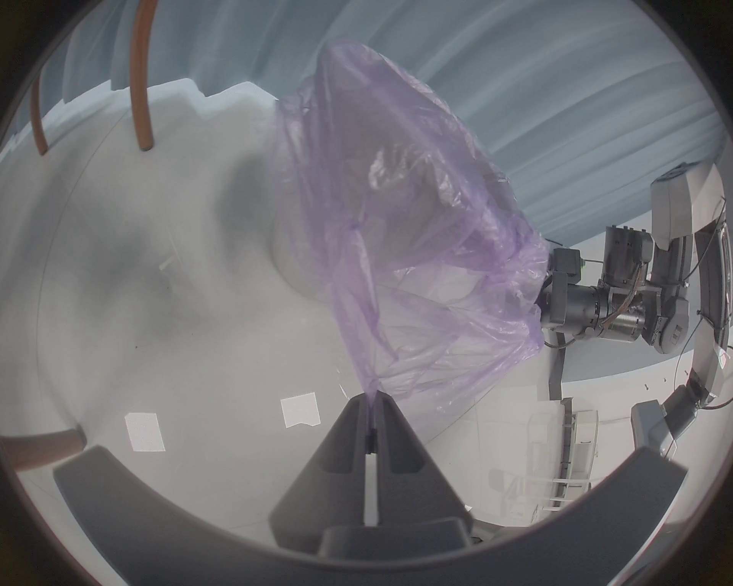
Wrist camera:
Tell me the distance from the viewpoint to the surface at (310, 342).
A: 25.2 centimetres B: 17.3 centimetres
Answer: A
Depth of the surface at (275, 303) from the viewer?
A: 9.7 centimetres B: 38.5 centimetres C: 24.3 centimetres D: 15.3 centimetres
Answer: C
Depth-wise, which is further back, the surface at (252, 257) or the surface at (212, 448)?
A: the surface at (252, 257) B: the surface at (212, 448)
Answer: A
